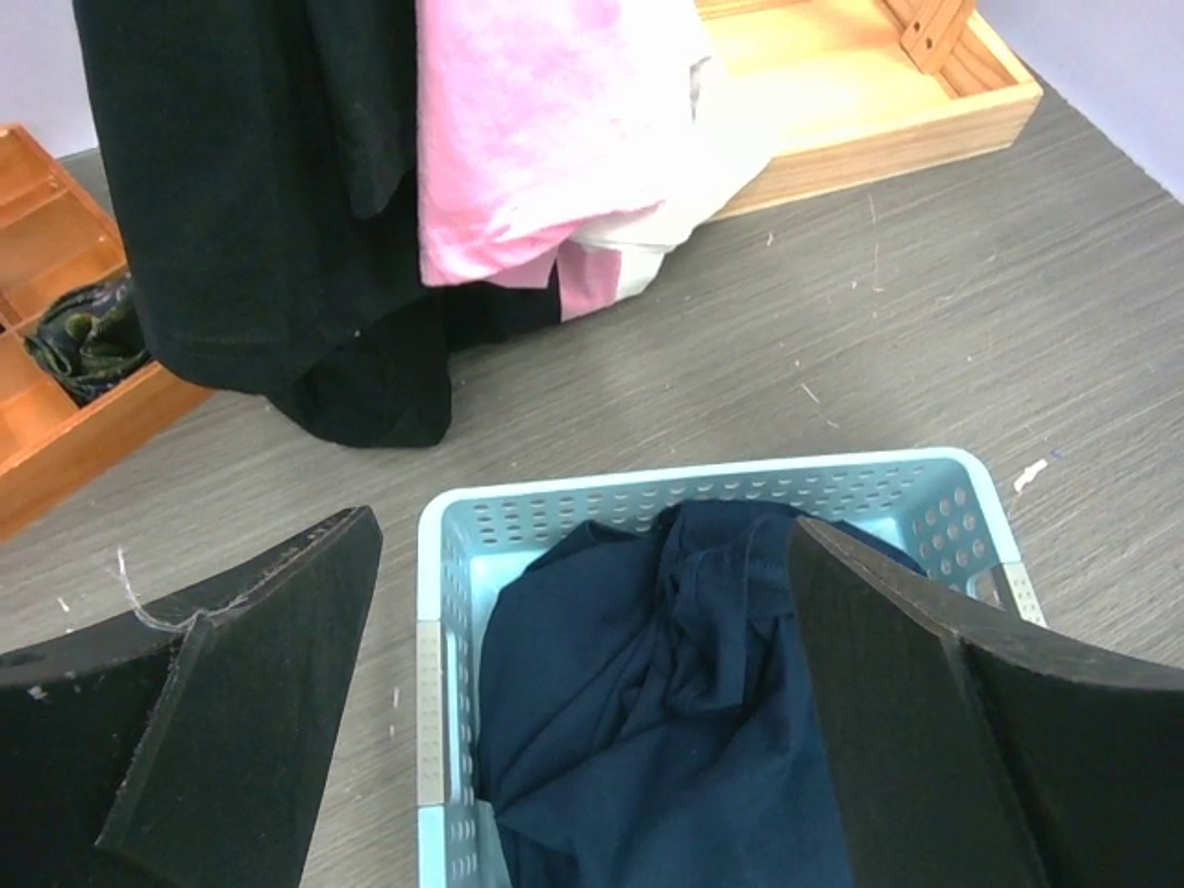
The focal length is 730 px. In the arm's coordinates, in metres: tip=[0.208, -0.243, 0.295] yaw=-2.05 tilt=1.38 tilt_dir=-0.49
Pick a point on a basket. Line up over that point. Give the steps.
Basket: pixel (931, 504)
Spot straight below the gripper: (570, 701)
Offset right in the image ≈ 0.203 m
Offset up in the image ≈ 0.110 m
Image right, in the arm's axes = (cos(yaw), sin(yaw)) = (cos(-2.05), sin(-2.05)) = (-0.461, -0.887)
Image up, in the arm's axes = (-sin(yaw), cos(yaw)) = (0.887, -0.461)
Move = offset right × image right + offset up × image up = 0.203 × (-0.461, -0.887) + 0.110 × (0.887, -0.461) = (0.004, -0.231) m
New position = tip + move = (0.208, -0.243) + (0.004, -0.231) = (0.212, -0.474) m
Length of the move = √(0.004² + (-0.231)²) = 0.231 m
Already lined up (within 0.02 m)? 0.231 ≥ 0.02, so no
